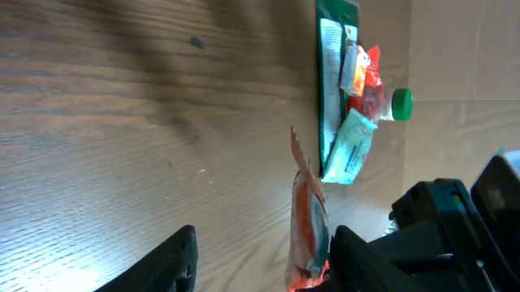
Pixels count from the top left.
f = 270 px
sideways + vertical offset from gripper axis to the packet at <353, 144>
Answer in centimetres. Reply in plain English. In the gripper's frame, pointing the fingers straight at the packet at <353, 144> calls for a shift of 15.5 cm right and 12.4 cm down.
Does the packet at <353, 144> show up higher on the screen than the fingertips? Yes.
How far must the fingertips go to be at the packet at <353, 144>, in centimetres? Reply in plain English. The packet at <353, 144> is located 38.9 cm from the end effector's fingertips.
